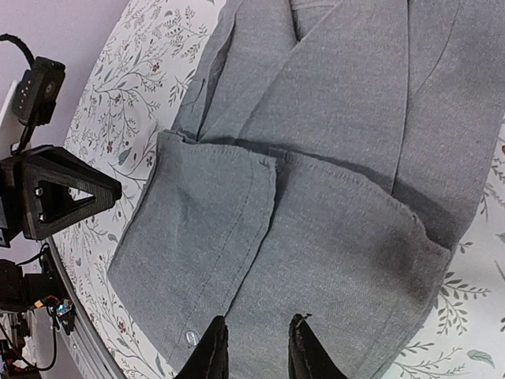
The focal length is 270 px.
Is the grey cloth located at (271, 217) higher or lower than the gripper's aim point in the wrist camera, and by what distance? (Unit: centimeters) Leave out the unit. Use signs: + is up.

0.5

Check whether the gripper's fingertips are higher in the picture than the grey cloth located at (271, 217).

no

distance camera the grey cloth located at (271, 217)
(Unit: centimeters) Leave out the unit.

15.7

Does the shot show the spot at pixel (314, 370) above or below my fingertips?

below

